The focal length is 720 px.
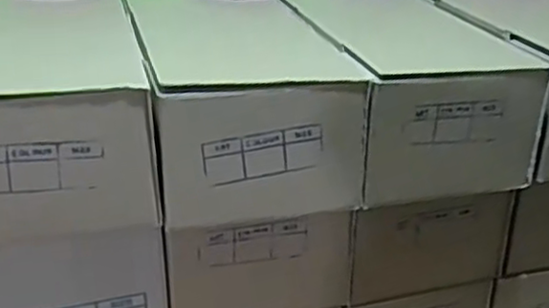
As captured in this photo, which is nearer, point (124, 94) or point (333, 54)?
point (124, 94)

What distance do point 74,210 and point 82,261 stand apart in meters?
0.041

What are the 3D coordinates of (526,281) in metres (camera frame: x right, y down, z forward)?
(0.223, 0.113, 0.619)

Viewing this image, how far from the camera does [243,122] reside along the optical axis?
46.3 cm

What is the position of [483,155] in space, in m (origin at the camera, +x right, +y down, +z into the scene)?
(0.155, 0.001, 0.522)

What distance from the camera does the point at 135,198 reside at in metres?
0.463

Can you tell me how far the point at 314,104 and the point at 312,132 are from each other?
20mm

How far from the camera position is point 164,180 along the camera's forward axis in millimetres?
465

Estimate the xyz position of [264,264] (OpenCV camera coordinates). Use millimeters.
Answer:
(-7, 82, 529)

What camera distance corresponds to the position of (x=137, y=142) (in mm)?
447

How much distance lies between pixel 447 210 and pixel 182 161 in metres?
0.223

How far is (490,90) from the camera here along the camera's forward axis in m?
0.506

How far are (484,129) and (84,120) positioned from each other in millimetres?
279

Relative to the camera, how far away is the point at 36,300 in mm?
486

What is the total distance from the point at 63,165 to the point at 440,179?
26.8cm

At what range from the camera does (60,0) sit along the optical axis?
0.629 m

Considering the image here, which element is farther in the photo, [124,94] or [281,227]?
[281,227]

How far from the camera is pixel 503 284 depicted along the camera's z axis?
24.18 inches

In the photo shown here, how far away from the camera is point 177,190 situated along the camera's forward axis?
47.0cm

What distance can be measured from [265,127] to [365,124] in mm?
72
